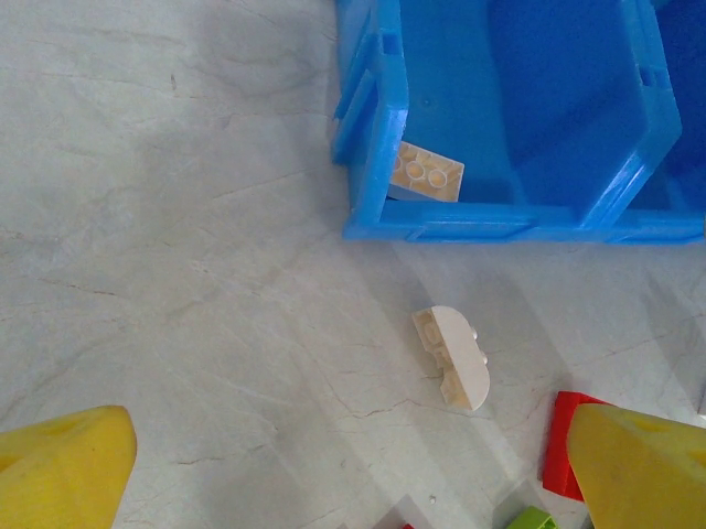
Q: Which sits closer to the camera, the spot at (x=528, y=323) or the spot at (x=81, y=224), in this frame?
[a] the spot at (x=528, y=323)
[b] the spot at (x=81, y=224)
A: [b] the spot at (x=81, y=224)
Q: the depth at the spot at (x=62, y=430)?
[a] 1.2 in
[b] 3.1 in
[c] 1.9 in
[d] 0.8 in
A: [b] 3.1 in
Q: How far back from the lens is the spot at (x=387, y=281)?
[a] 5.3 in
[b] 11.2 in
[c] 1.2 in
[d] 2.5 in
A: [b] 11.2 in
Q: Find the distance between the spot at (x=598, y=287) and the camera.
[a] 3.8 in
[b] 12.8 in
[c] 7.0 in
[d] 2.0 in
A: [b] 12.8 in
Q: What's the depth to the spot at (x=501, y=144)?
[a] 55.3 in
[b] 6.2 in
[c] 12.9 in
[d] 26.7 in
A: [c] 12.9 in
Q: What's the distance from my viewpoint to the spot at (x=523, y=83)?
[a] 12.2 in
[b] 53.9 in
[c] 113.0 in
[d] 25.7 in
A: [a] 12.2 in
